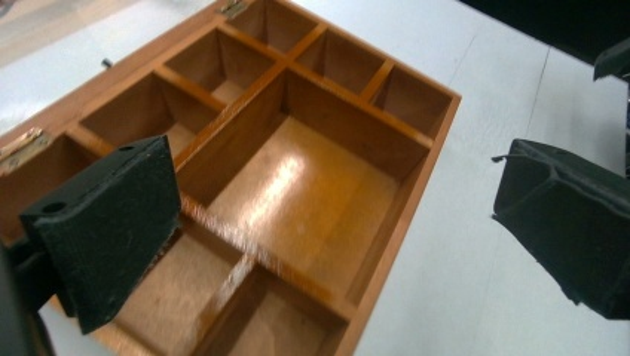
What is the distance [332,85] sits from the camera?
0.23m

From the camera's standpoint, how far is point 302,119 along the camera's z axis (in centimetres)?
26.9

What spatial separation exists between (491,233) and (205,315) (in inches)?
8.76

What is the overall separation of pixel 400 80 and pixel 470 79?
0.14 metres

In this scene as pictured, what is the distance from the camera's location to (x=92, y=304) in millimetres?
61

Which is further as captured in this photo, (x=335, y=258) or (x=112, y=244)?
(x=335, y=258)

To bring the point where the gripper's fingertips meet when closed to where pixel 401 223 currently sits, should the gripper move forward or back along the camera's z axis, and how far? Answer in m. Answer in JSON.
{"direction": "forward", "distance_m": 0.079}

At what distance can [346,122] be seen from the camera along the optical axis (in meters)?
0.24

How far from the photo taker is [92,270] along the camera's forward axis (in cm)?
6.0

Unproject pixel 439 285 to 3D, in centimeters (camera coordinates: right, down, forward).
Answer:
(8.7, 7.5, 22.6)

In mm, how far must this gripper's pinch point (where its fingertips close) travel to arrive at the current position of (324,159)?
153

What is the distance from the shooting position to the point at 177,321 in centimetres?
18.2

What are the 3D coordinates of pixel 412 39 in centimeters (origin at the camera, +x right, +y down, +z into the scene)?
(11.3, -16.3, 37.6)

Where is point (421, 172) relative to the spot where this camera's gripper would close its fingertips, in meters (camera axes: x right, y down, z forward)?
(0.064, 0.001, 0.101)

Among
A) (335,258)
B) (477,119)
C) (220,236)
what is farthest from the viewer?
(477,119)

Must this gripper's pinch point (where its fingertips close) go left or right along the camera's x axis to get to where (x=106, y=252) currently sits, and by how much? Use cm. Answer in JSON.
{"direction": "left", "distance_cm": 4.6}

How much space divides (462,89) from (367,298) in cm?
27.7

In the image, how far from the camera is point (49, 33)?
275mm

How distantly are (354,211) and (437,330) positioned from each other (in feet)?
0.31

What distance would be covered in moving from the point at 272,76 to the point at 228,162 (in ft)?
0.22

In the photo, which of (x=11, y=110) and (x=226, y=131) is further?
(x=11, y=110)

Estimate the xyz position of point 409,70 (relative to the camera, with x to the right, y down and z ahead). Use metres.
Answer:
(0.076, -0.087, 0.260)

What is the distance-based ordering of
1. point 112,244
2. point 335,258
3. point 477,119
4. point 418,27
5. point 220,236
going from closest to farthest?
point 112,244 → point 220,236 → point 335,258 → point 477,119 → point 418,27

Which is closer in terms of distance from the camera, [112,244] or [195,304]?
[112,244]

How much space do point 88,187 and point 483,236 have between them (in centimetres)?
26.6

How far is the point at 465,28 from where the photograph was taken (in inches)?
16.17

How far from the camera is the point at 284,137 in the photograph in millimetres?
264
